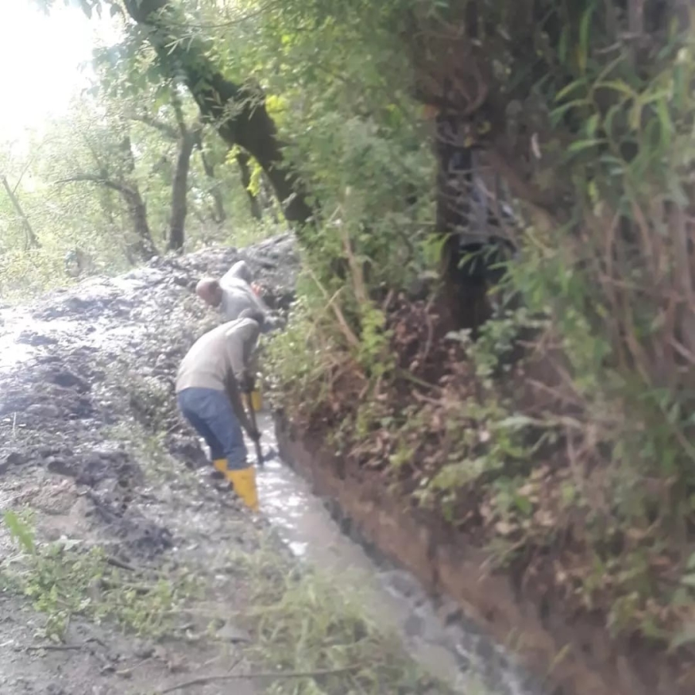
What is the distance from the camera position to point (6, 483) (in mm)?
5727

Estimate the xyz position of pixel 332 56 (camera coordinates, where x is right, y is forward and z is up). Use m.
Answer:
(-0.09, 5.32, 1.73)

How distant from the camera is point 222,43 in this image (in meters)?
5.97

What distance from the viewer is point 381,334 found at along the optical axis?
651 cm

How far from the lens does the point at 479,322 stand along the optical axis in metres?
5.85

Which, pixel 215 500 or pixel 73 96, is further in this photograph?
pixel 73 96

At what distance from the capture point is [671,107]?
2811 mm

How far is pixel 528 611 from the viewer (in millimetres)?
4551

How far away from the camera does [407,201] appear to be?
609 cm

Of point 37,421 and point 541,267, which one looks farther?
point 37,421

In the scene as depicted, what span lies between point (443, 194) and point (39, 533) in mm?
3116

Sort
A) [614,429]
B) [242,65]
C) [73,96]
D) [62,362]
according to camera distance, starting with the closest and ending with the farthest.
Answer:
[614,429] < [242,65] < [62,362] < [73,96]

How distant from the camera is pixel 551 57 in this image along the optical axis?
152 inches

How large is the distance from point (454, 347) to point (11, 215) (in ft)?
45.9

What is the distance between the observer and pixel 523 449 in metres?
4.58

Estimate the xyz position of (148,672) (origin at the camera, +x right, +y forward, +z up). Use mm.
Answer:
(-944, 4242, -1546)

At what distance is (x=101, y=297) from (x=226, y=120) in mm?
4713

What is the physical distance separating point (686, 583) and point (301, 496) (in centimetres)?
463

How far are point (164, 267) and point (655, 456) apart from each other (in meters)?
10.5

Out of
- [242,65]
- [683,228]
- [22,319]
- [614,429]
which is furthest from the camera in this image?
[22,319]

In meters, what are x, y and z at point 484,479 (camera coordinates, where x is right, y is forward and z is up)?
(0.76, 4.95, -0.73)

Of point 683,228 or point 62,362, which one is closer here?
point 683,228

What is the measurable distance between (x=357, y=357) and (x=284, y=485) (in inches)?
72.1
